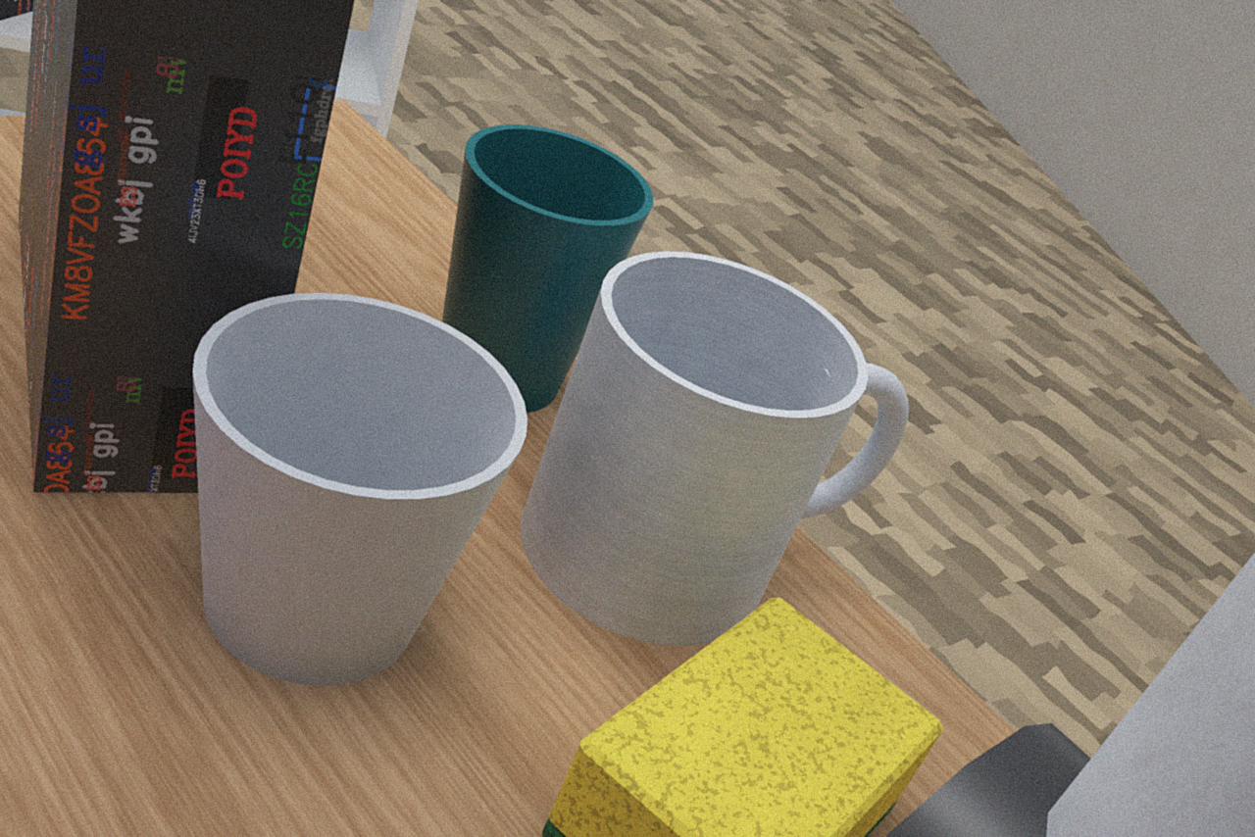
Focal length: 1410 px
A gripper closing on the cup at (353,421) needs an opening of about 7.5 cm.
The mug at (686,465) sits 39.3 cm from the camera.
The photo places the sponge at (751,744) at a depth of 35.7 cm.
